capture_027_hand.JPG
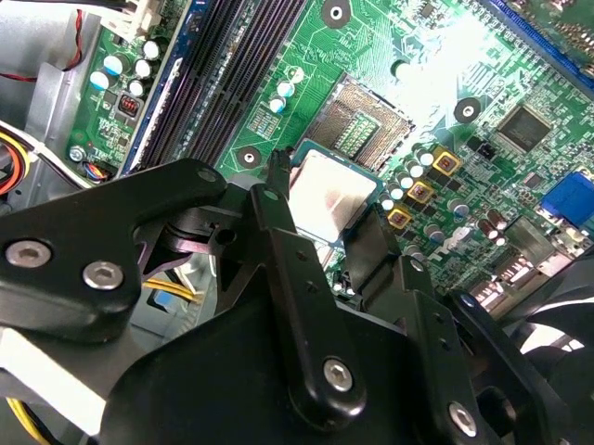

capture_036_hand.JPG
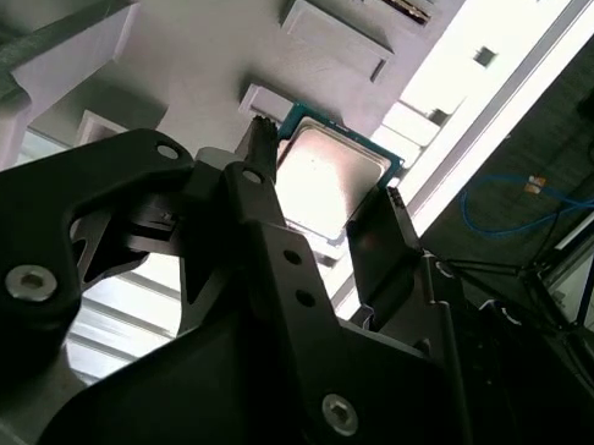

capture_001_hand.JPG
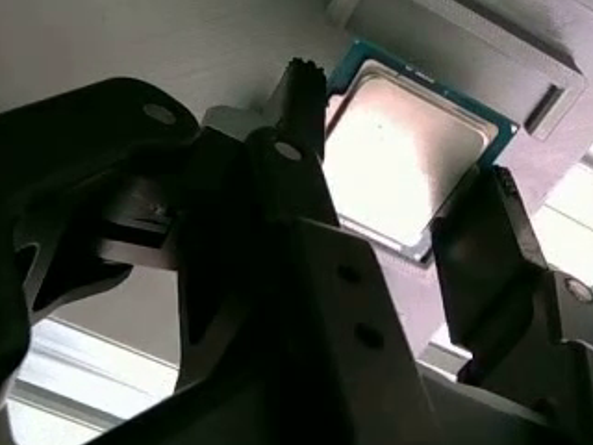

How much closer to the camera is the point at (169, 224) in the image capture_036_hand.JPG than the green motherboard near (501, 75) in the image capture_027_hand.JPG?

5.0 centimeters

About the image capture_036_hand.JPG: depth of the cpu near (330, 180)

15.0 centimeters

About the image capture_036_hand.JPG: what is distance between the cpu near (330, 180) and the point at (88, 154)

7.6 centimeters

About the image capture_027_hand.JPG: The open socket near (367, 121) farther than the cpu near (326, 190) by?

2.8 centimeters

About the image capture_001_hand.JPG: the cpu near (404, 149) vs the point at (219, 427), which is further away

The cpu near (404, 149)

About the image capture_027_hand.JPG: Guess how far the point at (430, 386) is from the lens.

7.2 centimeters

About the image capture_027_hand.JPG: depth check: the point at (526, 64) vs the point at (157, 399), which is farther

The point at (526, 64)

